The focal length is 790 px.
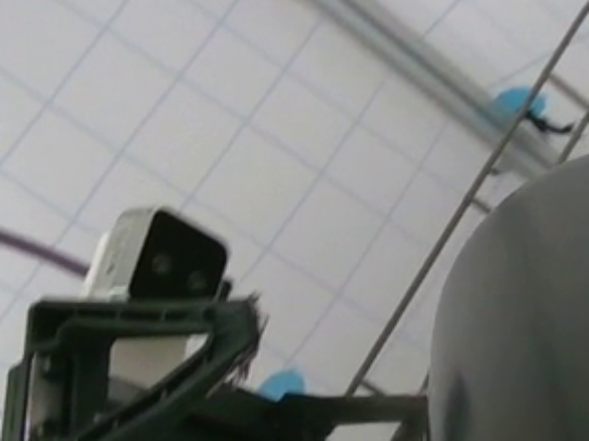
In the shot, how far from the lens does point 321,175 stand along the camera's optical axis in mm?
808

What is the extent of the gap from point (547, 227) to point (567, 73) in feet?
2.081

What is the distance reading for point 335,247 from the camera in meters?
0.805

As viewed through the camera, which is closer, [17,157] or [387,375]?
[17,157]

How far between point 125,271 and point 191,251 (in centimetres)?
2.8

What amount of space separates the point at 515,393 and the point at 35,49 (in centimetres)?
74.5

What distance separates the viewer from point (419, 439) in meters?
0.280

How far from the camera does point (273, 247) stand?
0.792 meters

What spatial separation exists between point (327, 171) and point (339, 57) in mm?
118

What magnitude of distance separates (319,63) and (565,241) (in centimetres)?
72.7

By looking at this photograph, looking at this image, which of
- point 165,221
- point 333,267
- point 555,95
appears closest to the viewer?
point 165,221

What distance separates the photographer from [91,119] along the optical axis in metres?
0.769

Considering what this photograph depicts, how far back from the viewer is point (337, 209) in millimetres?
809

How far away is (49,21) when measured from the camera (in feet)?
2.524

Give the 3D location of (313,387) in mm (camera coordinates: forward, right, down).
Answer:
(787, 19, 169)

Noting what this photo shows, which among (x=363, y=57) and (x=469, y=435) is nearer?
(x=469, y=435)

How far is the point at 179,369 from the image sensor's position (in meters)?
0.221

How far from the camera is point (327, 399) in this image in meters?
0.314

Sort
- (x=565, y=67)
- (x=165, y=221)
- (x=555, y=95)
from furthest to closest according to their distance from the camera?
1. (x=555, y=95)
2. (x=565, y=67)
3. (x=165, y=221)

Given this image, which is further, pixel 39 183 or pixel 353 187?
pixel 353 187

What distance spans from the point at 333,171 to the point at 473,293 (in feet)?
2.281

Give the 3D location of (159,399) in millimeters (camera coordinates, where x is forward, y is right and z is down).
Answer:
(220, -37, 50)

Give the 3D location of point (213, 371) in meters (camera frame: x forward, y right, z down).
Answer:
(0.217, -0.022, 0.041)
